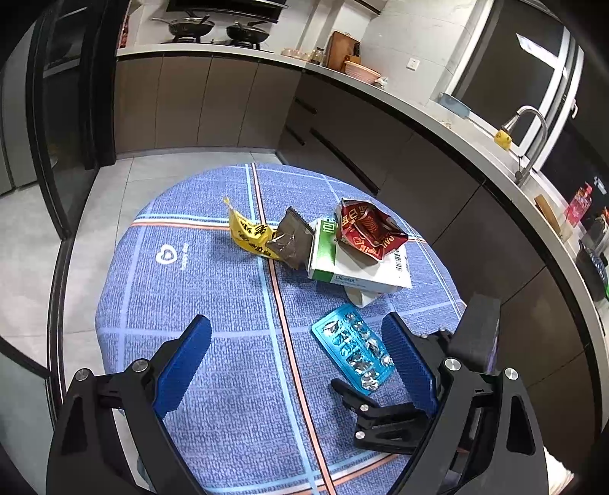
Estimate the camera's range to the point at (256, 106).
approximately 136.6 centimeters
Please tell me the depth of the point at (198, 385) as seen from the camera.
approximately 16.9 centimeters
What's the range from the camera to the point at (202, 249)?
approximately 26.8 centimeters
